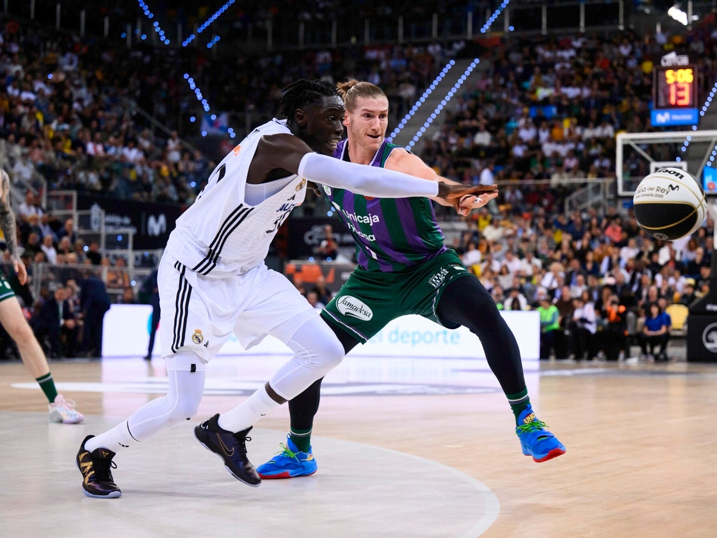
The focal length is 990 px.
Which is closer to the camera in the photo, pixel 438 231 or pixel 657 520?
pixel 657 520

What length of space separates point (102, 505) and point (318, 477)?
4.04ft

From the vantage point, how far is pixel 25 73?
83.0ft

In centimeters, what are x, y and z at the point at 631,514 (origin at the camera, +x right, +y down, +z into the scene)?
(117, 106, 427)

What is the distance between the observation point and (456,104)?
3030 centimetres

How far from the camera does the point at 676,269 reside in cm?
2066

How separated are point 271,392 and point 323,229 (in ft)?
68.9

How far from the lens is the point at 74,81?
89.0ft

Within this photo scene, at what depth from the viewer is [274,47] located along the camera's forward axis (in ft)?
107

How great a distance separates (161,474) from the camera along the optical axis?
17.0ft

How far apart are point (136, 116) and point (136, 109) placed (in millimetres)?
462

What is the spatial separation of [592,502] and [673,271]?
16.7 metres

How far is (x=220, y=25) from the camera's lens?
32990 mm

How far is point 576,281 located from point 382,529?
17383 mm

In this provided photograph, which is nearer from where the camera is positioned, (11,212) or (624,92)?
(11,212)

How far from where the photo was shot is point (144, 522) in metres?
4.02

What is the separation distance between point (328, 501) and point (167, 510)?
73cm

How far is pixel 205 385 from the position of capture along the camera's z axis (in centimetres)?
1123

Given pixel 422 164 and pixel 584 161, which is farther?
pixel 584 161

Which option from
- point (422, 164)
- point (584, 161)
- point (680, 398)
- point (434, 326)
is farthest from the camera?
point (584, 161)

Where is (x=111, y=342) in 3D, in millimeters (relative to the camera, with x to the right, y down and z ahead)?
(-4636, 1385, 18646)

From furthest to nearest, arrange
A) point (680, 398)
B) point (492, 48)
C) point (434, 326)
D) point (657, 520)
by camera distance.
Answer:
point (492, 48) → point (434, 326) → point (680, 398) → point (657, 520)

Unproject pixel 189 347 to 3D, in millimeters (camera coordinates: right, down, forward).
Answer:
(-779, 361, 4578)
